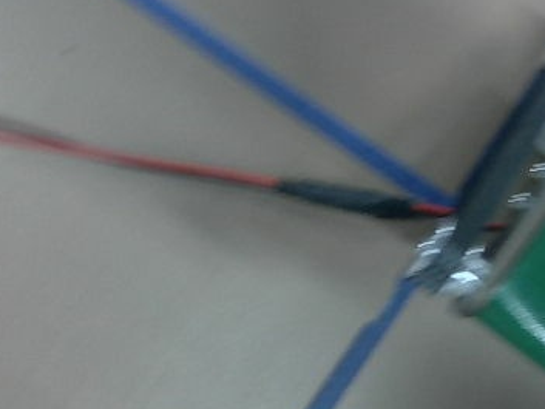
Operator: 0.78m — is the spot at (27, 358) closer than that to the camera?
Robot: yes
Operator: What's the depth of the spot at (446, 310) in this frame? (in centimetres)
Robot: Roughly 31.1cm from the viewpoint.
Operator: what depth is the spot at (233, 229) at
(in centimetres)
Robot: It's about 31.7cm away.
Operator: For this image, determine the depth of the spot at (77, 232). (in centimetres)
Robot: It's about 32.0cm away.
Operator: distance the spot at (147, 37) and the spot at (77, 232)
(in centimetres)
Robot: They're about 8.9cm apart.
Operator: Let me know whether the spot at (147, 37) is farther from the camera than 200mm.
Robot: yes
